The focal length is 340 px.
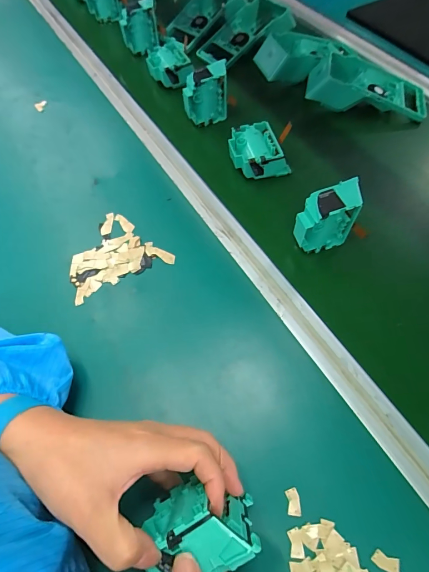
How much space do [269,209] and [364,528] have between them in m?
0.367

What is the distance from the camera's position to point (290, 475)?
1.018 feet

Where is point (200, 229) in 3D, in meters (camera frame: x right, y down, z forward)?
(-0.019, -0.076, 0.451)

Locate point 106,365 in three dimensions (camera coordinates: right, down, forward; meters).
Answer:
(-0.119, 0.087, 0.373)

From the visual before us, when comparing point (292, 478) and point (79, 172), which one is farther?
point (79, 172)

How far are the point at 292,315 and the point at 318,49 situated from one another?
53.3 centimetres

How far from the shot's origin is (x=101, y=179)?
1.643 ft

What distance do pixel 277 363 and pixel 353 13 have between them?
79.3 cm

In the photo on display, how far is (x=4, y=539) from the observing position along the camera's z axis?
0.643 ft

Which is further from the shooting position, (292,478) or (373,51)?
(373,51)

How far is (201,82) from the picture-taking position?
19.64 inches

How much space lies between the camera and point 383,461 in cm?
31.1

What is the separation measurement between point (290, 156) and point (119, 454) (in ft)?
1.482

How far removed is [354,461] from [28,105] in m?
0.712

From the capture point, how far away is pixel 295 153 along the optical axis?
20.14 inches

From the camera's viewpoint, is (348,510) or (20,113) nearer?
(348,510)

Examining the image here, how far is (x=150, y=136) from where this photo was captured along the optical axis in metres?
0.540

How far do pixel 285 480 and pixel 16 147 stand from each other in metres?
0.587

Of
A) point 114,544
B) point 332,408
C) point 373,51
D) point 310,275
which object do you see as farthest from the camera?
point 373,51

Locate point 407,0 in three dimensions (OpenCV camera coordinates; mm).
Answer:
(427, -634, 753)

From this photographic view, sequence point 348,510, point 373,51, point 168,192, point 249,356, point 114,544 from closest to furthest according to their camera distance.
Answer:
point 114,544 < point 348,510 < point 249,356 < point 168,192 < point 373,51

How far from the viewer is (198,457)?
0.237 meters

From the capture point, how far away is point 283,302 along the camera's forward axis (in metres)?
0.392
